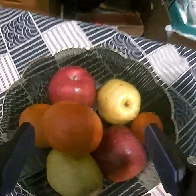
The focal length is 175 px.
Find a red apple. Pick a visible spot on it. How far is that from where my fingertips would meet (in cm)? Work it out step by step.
Where the fingertips would meet: pixel (88, 123), depth ≈ 13.1 cm
Red apple: pixel (72, 87), depth ≈ 22.8 cm
Forward = object depth - fingertip depth = 22.8 - 13.1 = 9.7 cm
Right of the fingertips ≈ -2.1 cm
Down from the fingertips ≈ -2.2 cm
Total distance = √(forward² + right² + down²) = √(9.7² + (-2.1)² + (-2.2)²) = 10.2 cm
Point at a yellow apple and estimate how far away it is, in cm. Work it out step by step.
Location: (118, 100)
Edge pixels: (118, 124), (119, 79)
Apparent size = √((119 - 118)² + (124 - 79)²) = 45 px
Physical size ≈ 6.0 cm
Depth = focal length × physical size / apparent size = 175 × 6.0 / 45 = 23.3 cm
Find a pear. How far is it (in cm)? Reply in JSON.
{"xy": [73, 173], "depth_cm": 16.6}
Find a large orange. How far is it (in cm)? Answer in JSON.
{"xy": [73, 128], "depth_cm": 16.6}
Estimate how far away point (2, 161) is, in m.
0.07
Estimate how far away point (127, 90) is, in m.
0.22
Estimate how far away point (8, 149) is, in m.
0.08
